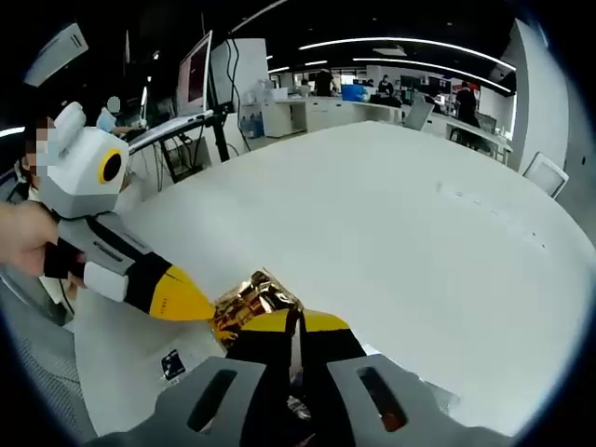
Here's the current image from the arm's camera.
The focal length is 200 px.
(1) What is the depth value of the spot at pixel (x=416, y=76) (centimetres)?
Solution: 298.8 cm
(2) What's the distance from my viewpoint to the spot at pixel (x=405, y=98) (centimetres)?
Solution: 352.7 cm
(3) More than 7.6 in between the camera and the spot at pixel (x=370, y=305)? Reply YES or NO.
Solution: NO
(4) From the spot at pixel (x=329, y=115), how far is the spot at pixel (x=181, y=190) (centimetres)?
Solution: 249.8 cm
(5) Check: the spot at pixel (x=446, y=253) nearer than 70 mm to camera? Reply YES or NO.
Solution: NO
